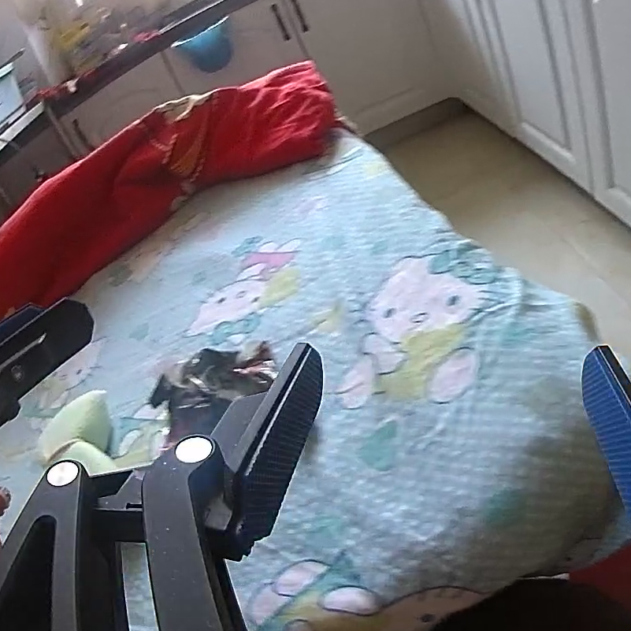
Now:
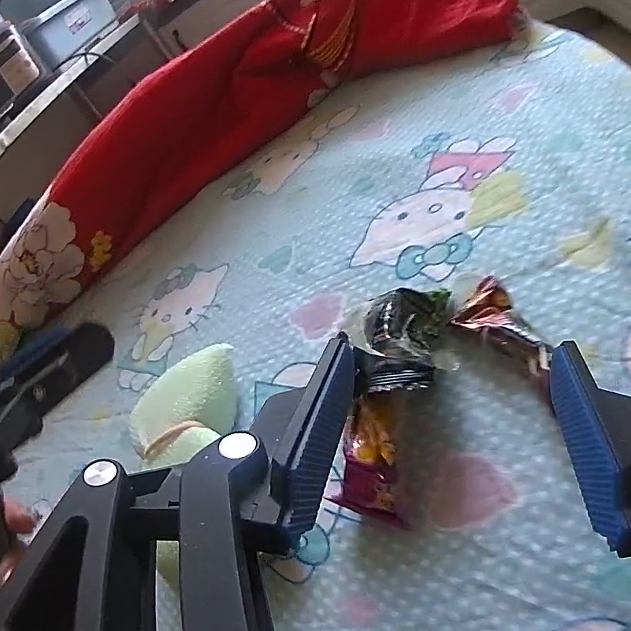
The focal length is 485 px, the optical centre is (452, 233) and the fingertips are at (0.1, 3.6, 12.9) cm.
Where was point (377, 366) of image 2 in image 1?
[181, 394]
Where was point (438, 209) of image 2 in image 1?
[243, 295]
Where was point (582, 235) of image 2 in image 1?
[327, 311]
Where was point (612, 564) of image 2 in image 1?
[320, 523]
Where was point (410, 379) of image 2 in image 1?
[198, 401]
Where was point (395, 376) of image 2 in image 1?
[189, 400]
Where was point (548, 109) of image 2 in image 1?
[328, 217]
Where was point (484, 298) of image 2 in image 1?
[257, 354]
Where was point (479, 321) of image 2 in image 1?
[250, 368]
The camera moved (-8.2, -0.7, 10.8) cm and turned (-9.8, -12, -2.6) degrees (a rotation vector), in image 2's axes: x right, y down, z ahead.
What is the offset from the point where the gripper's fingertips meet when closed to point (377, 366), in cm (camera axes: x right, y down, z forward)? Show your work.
In image 1: (181, 394)
Lens distortion: too large to triangulate
Estimated depth ~ 18.1 cm
Right of the camera ~ -2.9 cm
Down from the camera ~ 5.1 cm
From the fingertips = (right, down, depth) - fingertips = (-2.9, 5.1, 18.1) - (0.1, 3.6, 12.9) = (-3.0, 1.5, 5.2) cm
If I closed now, would that point be between the fingertips? no
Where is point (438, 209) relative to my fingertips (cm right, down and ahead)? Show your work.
In image 1: (243, 295)
Lens distortion: too large to triangulate
Estimated depth ~ 28.6 cm
Right of the camera = (x - centre x) * depth / focal length = (438 - 452) * 28.6 / 485 = -0.8 cm
Down from the camera = (y - centre y) * depth / focal length = (209 - 233) * 28.6 / 485 = -1.4 cm
From the fingertips = (right, down, depth) - fingertips = (-0.8, -1.4, 28.6) - (0.1, 3.6, 12.9) = (-0.9, -5.0, 15.7) cm
If I closed now, would that point be between the fingertips? no
